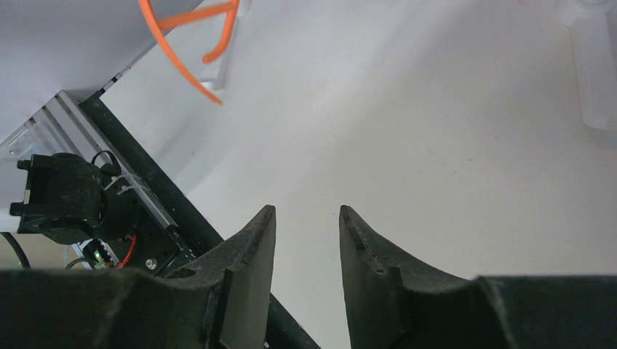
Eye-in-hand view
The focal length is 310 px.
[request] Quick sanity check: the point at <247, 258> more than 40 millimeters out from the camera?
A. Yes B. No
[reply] A
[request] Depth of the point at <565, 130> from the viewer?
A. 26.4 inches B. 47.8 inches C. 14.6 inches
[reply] C
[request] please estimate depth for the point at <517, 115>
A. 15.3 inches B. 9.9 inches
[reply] A
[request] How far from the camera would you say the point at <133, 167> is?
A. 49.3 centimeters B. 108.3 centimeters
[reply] A
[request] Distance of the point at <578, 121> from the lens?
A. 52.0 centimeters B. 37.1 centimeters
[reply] B
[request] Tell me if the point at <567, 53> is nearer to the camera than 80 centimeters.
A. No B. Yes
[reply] B
